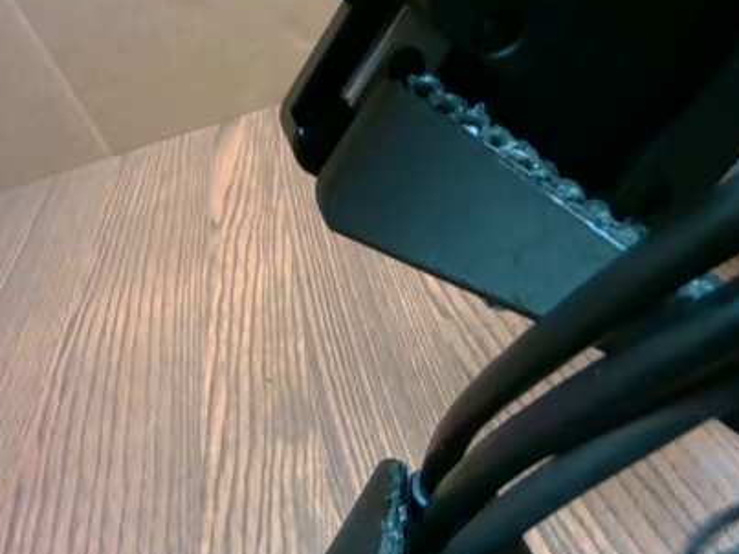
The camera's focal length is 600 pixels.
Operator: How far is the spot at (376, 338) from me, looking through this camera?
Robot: Approximately 41 cm.
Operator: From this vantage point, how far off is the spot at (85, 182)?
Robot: Approximately 75 cm.
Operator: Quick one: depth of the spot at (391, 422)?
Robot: Approximately 35 cm.
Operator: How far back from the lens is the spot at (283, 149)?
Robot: Approximately 68 cm.
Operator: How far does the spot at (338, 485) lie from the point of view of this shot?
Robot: Approximately 33 cm.
